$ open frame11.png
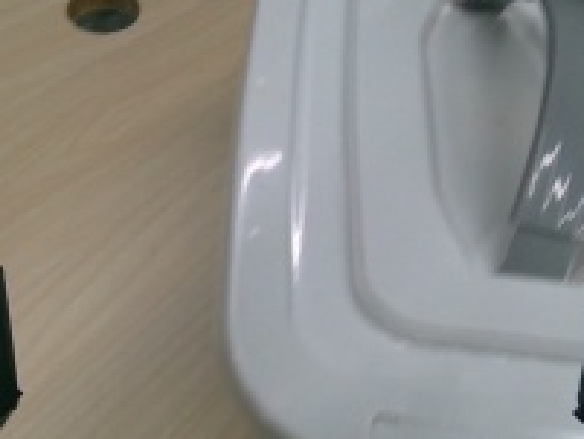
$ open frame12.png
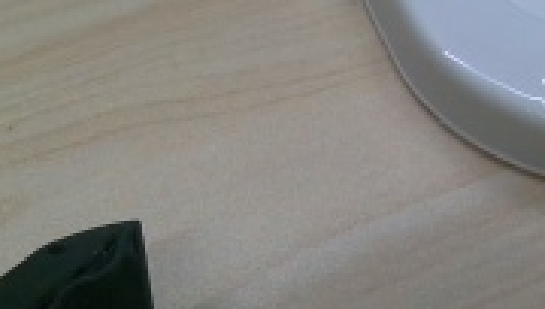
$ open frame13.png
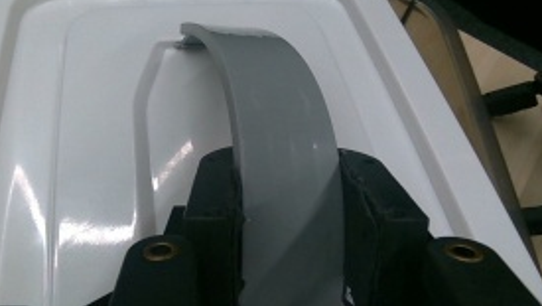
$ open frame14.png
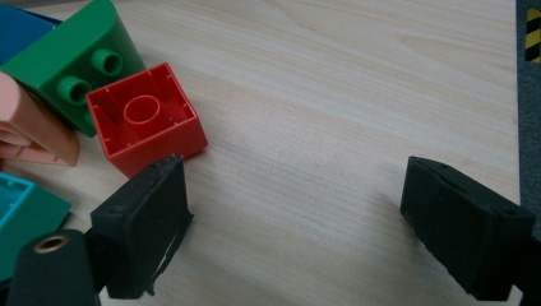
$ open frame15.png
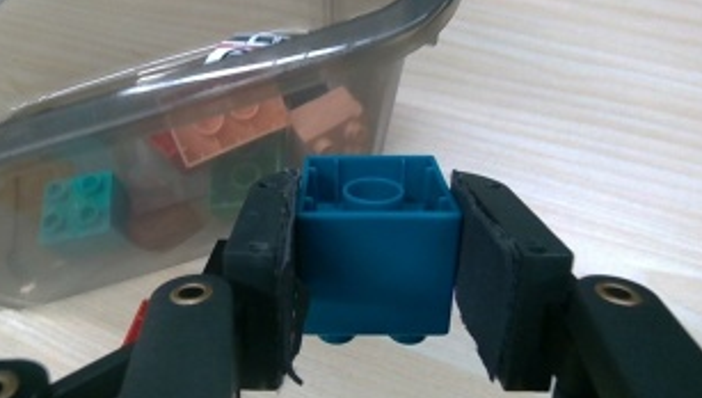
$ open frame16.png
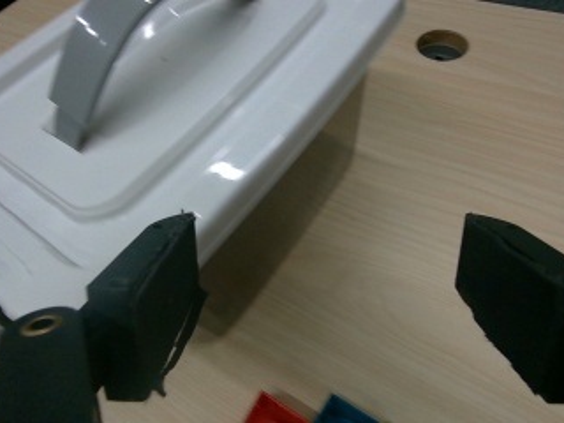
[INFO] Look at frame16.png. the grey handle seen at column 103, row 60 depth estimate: 0.196 m.
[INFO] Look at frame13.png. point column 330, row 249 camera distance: 0.094 m.
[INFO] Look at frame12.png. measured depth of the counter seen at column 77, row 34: 0.138 m.
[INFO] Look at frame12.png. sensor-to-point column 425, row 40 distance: 0.107 m.
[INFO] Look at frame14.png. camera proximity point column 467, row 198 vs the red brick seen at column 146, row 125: Point column 467, row 198.
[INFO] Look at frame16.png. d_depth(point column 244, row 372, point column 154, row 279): 0.160 m.
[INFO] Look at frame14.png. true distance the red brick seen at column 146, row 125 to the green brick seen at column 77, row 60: 0.035 m.
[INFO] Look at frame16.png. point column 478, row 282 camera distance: 0.087 m.
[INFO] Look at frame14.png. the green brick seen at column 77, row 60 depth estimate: 0.098 m.
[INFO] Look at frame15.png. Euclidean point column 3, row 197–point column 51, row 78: 0.187 m.
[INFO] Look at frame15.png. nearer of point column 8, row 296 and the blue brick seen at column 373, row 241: The blue brick seen at column 373, row 241.
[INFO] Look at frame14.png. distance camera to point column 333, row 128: 0.121 m.
